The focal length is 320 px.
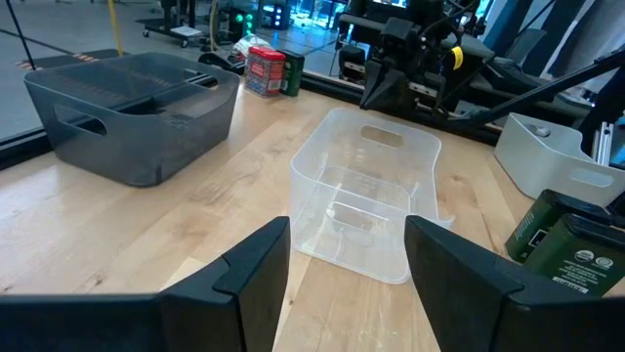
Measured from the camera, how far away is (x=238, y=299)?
6.3 centimetres

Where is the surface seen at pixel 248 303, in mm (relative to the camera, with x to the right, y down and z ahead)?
(-14, 27, 68)

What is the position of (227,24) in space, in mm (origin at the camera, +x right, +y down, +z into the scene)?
(-967, -1690, 3450)

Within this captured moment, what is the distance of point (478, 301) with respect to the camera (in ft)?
0.206

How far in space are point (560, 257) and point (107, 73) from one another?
52.6 cm

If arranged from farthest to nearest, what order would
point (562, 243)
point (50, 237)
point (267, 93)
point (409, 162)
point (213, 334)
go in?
point (267, 93), point (409, 162), point (562, 243), point (50, 237), point (213, 334)

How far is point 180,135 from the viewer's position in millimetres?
328

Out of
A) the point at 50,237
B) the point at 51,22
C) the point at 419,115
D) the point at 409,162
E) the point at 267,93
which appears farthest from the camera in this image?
the point at 51,22

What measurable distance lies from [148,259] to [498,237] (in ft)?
1.188

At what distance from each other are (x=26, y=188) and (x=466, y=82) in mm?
1025

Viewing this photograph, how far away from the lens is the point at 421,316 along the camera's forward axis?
0.251 meters

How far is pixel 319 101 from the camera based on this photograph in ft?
2.047

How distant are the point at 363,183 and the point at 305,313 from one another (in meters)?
0.206

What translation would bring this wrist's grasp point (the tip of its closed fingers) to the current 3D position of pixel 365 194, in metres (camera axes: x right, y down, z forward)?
(0.051, -0.001, 0.272)

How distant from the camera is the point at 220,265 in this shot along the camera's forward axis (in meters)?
0.072

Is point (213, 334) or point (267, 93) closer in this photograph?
point (213, 334)

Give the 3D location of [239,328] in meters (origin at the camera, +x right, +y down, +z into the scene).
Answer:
(-0.015, 0.030, 0.064)

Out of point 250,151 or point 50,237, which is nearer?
point 50,237

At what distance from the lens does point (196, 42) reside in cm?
341.4

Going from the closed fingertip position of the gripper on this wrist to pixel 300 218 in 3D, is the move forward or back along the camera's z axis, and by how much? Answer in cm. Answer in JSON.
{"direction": "forward", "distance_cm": 16.8}

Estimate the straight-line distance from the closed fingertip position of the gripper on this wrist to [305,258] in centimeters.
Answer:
17.5

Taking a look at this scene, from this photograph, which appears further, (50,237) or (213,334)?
(50,237)

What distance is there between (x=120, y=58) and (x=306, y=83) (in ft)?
1.258

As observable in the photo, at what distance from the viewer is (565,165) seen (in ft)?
1.479

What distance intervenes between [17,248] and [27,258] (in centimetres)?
1.4

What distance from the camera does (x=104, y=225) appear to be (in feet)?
0.842

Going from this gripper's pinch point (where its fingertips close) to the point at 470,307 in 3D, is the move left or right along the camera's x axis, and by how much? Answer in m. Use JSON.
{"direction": "right", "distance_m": 0.022}
